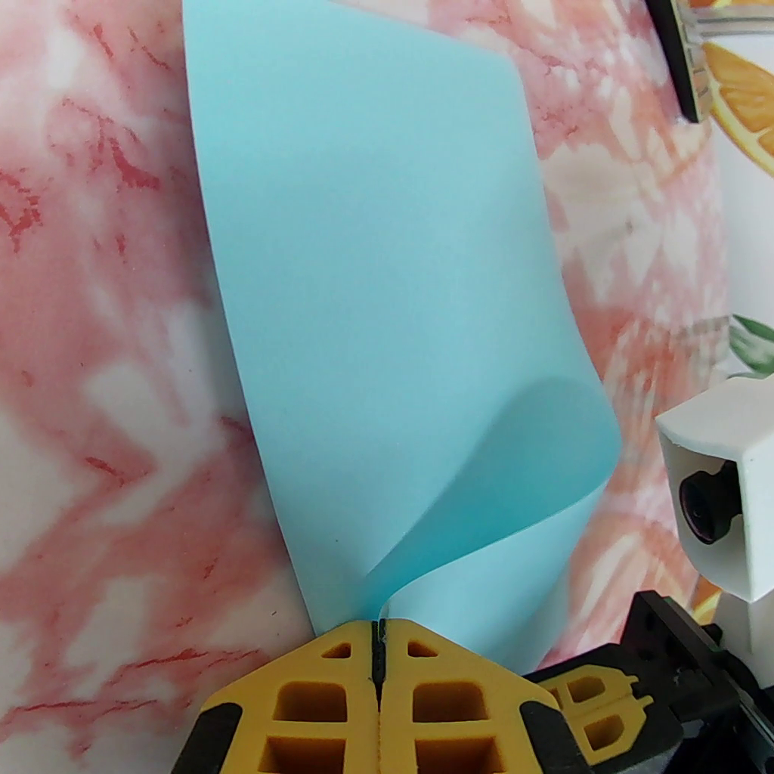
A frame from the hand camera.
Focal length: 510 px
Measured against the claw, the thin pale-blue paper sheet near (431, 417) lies right.
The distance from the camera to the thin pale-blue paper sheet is 97 millimetres.
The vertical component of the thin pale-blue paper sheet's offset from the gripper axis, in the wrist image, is 34 millimetres up.
